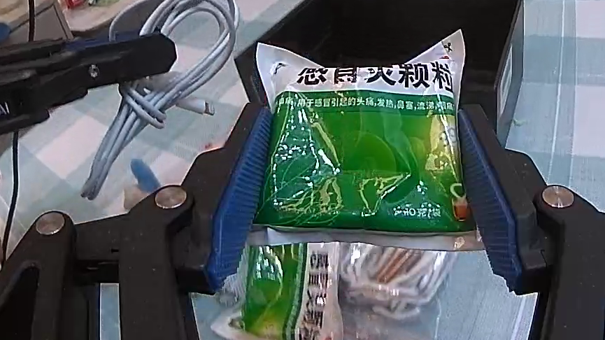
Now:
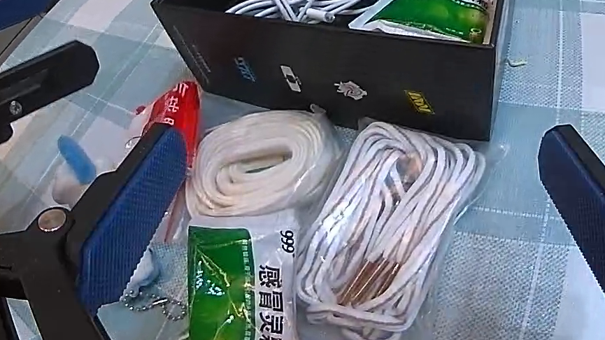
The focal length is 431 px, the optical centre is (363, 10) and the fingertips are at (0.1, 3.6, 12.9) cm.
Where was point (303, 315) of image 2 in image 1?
[343, 292]
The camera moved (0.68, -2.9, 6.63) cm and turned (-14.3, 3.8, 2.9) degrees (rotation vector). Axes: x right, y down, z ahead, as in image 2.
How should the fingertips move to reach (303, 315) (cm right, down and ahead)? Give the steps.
Same point in image 1: (343, 292)
Lens distortion: large, but it has little effect on this depth
Corrected for the turn = (343, 292) rotated by (14.3, -3.8, -2.9) degrees = (328, 160)
Disparity in y = 160 − 315 = -155 px
Pixels from centre = 160 − 10 = 150 px
Depth = (focal length × move down − pixels from centre × move ahead) ÷ disparity = (431 × (-2.9) − 150 × 6.63) ÷ (-155) = (-1249.9 − 994.5) ÷ (-155) = -2244.4 ÷ (-155) = 14.5 cm
Right of the camera ≈ -2.5 cm
Down from the camera ≈ 12.7 cm
From the fingertips = (right, down, depth) − fingertips = (-2.5, 12.7, 14.5) − (0.1, 3.6, 12.9) = (-2.6, 9.1, 1.6) cm
If I closed now, would that point be between the fingertips? no
